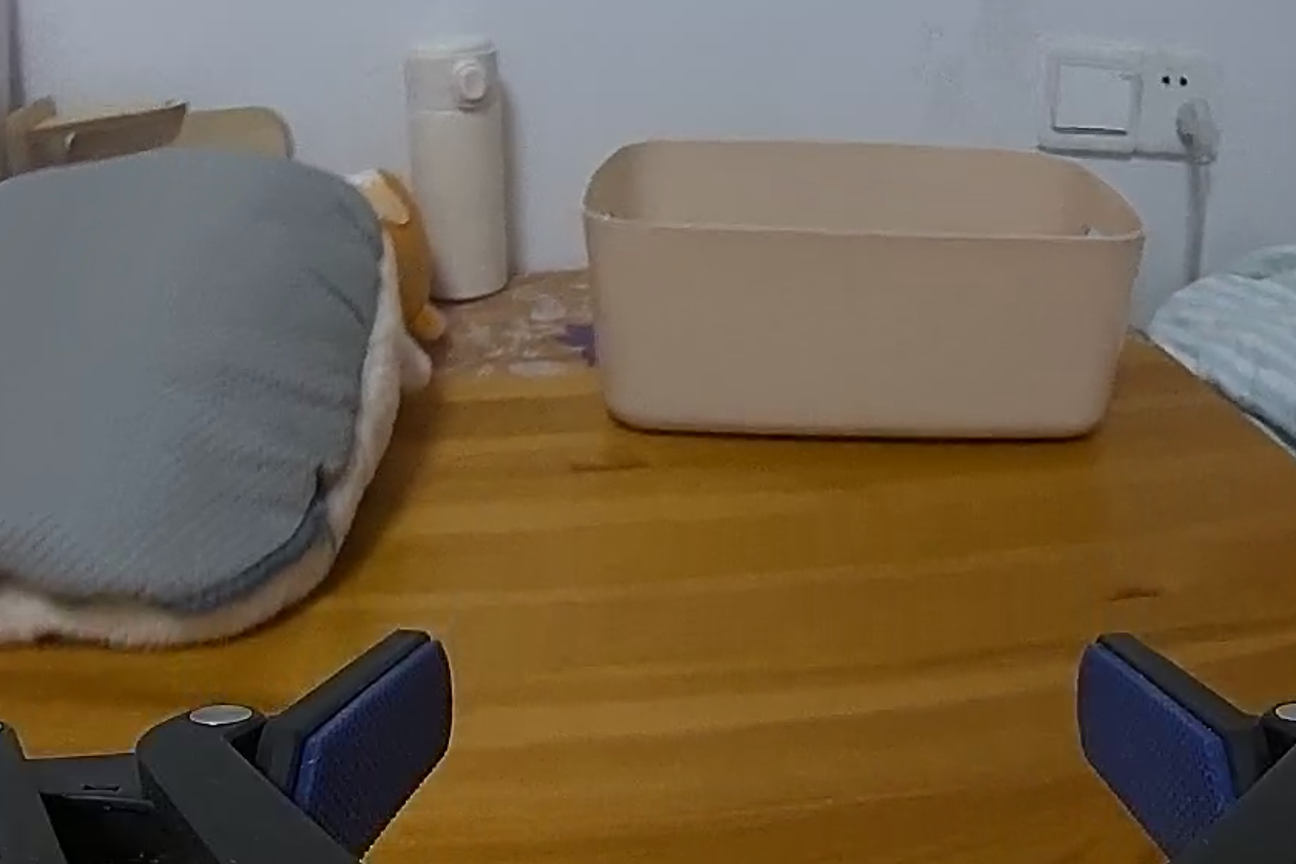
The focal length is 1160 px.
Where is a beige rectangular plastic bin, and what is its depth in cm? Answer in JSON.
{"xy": [863, 327], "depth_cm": 56.8}
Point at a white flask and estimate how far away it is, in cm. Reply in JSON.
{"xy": [455, 173], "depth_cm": 75.3}
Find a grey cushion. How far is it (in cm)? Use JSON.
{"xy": [121, 366], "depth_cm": 43.1}
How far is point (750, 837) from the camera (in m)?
0.35
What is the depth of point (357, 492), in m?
0.47
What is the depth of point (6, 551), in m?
0.37
